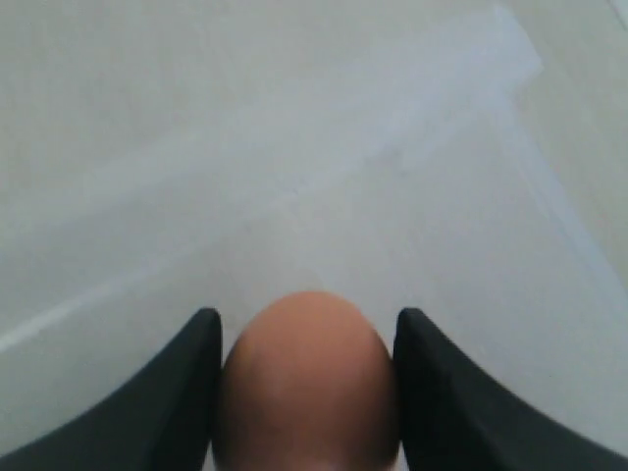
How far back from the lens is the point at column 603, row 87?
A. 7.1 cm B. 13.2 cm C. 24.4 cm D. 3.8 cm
C.
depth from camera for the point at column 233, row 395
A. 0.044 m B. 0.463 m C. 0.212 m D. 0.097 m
D.
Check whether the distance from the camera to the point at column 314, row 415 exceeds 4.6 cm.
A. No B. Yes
B.
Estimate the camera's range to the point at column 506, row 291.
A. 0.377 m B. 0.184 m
B.
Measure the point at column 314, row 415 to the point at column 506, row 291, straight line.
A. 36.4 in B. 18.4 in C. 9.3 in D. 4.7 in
D.
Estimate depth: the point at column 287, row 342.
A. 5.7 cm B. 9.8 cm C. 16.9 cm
B.
